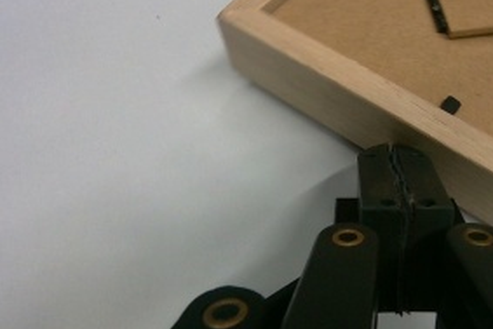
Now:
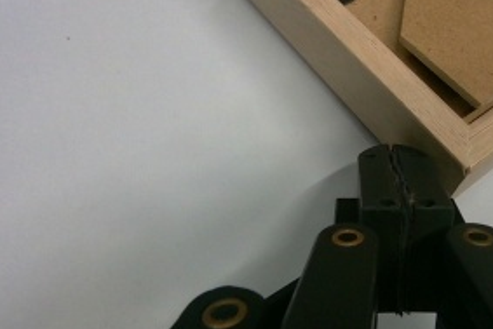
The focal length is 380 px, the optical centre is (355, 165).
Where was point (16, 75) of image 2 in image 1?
[116, 49]
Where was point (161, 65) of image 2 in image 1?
hidden
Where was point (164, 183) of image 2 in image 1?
[258, 140]
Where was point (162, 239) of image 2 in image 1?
[262, 187]
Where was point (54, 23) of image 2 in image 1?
[143, 3]
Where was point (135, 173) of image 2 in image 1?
[231, 131]
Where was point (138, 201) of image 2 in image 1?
[237, 155]
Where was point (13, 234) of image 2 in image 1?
[132, 182]
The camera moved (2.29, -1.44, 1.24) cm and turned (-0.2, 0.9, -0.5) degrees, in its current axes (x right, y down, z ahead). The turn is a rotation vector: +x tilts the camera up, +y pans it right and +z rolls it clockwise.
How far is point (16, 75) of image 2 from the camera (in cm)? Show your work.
Match in image 1: (116, 49)
Lens distortion: small
Corrected for the turn = (116, 49) rotated by (0.2, -0.9, 0.5) degrees = (108, 44)
Shift in x = 108 - 16 = 92 px
Pixels from centre = 108 - 355 = -247 px
Depth = (focal length × move right - pixels from centre × move ahead) / shift = (380 × 2.29 - (-247) × 1.24) / 92 = (870.2 - (-306.28)) / 92 = 1176.48 / 92 = 12.8 cm
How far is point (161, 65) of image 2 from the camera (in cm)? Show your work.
Match in image 1: hidden, so can't triangulate
Depth ≈ 13.2 cm
